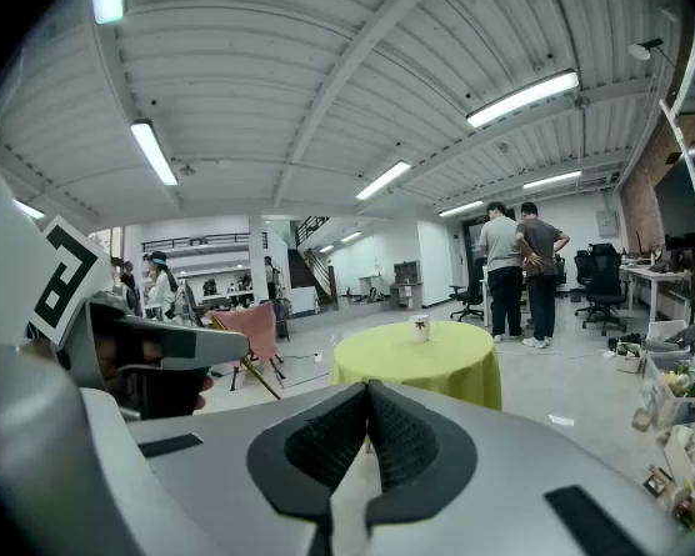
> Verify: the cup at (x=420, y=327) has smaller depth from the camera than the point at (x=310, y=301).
Yes.
